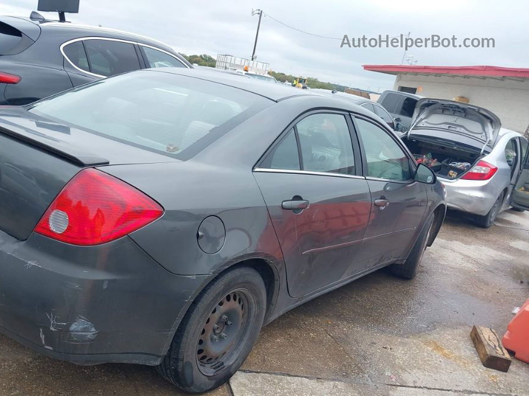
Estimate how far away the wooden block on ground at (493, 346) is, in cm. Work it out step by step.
Opposite edges: (474, 325), (504, 372)
Actual span ≈ 39.4 cm
Span in the image = √((504 - 474)² + (372 - 325)²) = 56 px
Focal length ≈ 520 px
Distance from the camera = focal length · actual span / span in the image = 520 · 39.4 / 56 = 365.9 cm
